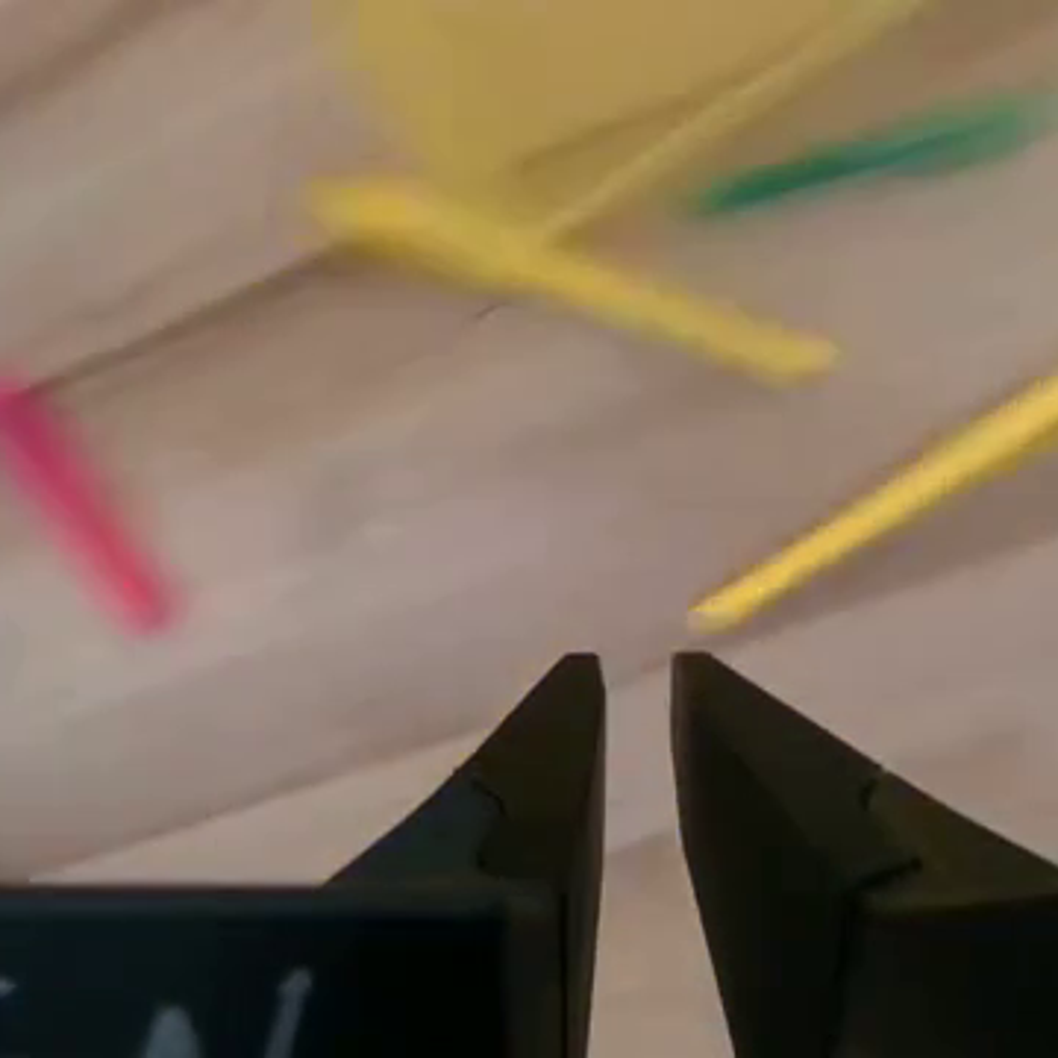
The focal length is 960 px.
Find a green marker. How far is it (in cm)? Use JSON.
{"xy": [871, 148], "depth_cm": 23.1}
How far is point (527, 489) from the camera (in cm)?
25.9
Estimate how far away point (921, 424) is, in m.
0.243
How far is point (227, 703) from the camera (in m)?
0.284
